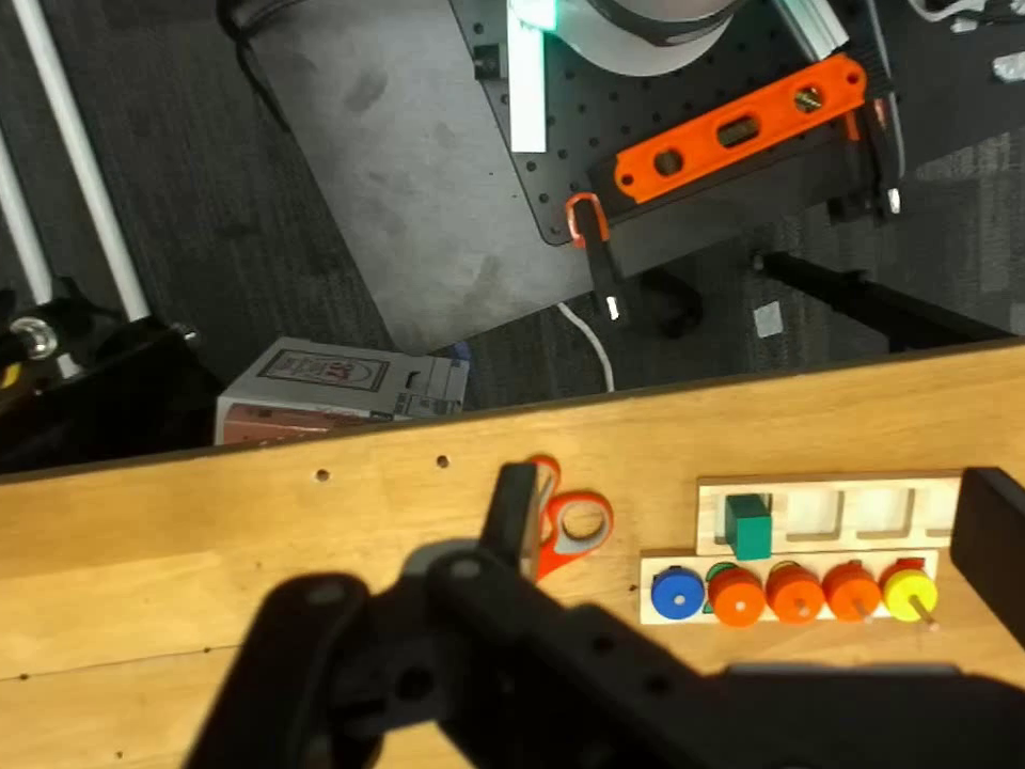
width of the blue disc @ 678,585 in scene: 3.7 cm
